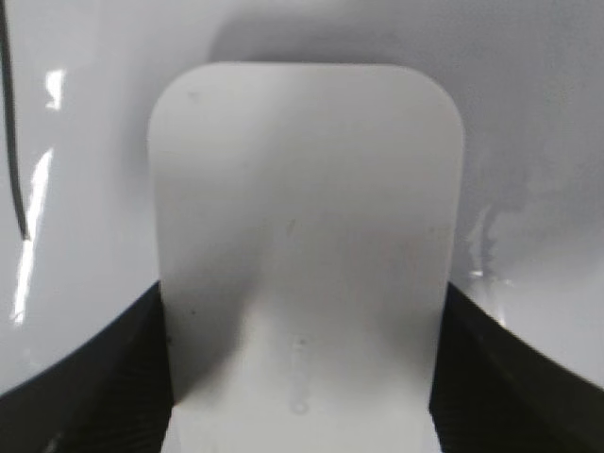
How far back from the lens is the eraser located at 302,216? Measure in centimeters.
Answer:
9.2 cm
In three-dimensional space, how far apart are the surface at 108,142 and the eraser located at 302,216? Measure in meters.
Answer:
0.073 m
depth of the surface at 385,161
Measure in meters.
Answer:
0.089 m
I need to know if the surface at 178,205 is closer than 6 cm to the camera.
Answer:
no
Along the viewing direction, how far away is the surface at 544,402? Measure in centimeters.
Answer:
6.7 cm
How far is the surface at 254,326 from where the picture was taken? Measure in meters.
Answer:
0.099 m
